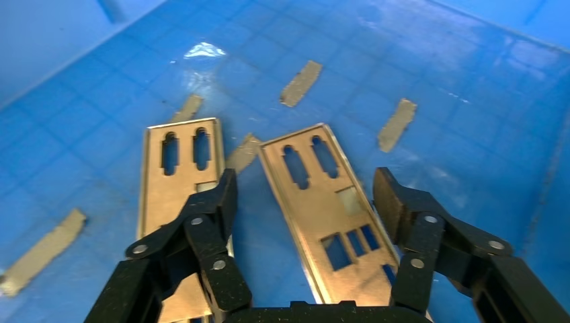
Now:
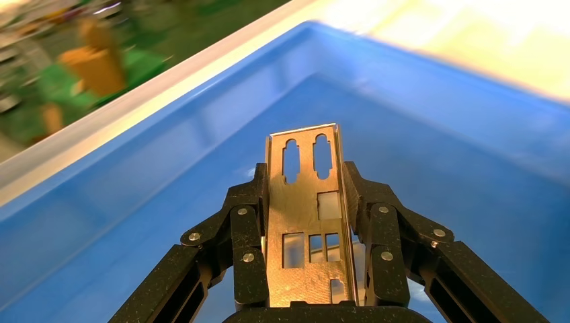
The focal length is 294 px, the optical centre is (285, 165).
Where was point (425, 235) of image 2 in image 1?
on the gripper
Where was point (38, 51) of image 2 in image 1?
out of view
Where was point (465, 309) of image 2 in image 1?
on the gripper
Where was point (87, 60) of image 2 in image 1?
out of view
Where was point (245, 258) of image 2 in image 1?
on the gripper
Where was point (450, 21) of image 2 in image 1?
out of view
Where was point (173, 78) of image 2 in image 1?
out of view
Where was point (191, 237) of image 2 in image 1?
on the gripper
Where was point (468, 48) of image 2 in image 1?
out of view
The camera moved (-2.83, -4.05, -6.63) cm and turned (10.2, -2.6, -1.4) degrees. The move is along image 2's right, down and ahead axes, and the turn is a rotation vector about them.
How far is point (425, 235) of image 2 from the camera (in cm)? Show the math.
Same point in image 1: it moves with the camera, so can't triangulate
Depth: about 10.4 cm
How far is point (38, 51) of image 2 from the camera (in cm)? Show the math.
Same point in image 1: out of view, so can't triangulate
Depth: about 212.7 cm
